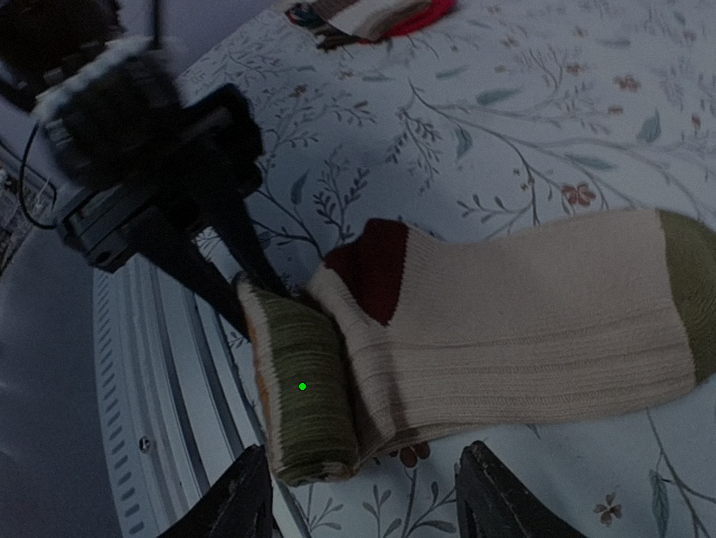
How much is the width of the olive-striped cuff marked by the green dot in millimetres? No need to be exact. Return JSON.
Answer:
{"result_mm": 34}
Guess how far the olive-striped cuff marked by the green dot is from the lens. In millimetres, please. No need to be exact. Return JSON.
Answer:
{"result_mm": 124}
